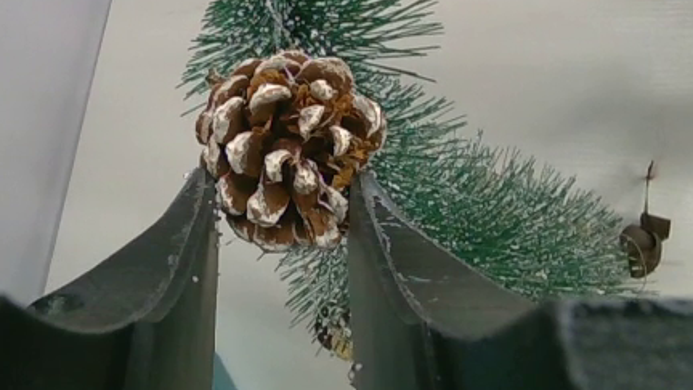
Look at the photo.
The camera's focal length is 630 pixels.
[request] Reading the image from its left edge, does the pine cone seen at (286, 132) come later than the tree?
[reply] No
[request] Would nudging the tree rightward in the camera's view give it more room from the pine cone?
[reply] Yes
[request] If a lamp at the camera lit two equally pale objects, which would get more light, the pine cone or the tree?
[reply] The pine cone
[request] If this scene were split into depth-ordered layers for compositing, would the layer for the pine cone sit below the layer for the tree?
[reply] No
